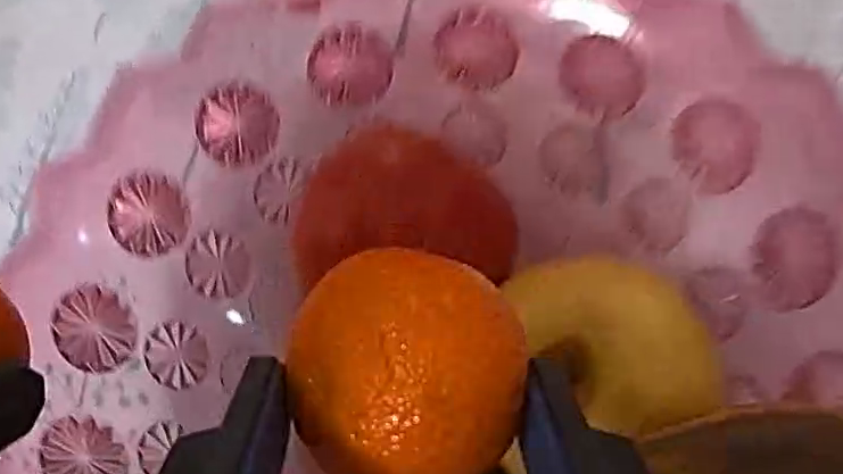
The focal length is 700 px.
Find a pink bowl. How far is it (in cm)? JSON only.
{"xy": [636, 122], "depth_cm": 21.5}
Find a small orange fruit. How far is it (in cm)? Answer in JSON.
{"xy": [402, 352], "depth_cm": 10.2}
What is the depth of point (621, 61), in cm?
21.3
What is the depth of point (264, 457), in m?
0.097
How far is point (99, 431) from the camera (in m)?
0.194
